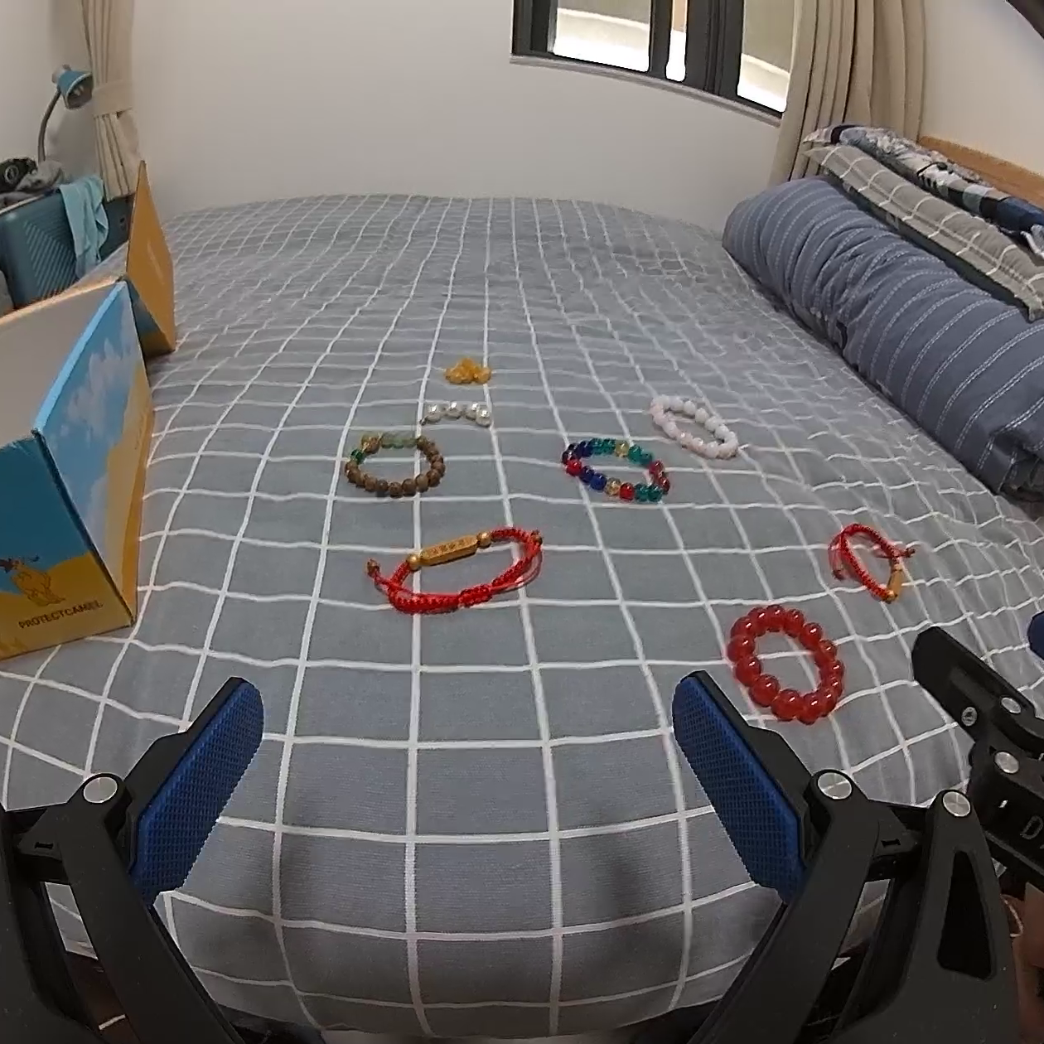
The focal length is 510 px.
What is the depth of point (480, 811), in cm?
16.5
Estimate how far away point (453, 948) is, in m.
0.131
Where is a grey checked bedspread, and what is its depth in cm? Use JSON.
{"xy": [467, 832], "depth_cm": 15.9}
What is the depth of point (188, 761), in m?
0.075
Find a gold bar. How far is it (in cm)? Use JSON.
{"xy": [449, 551], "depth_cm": 25.8}
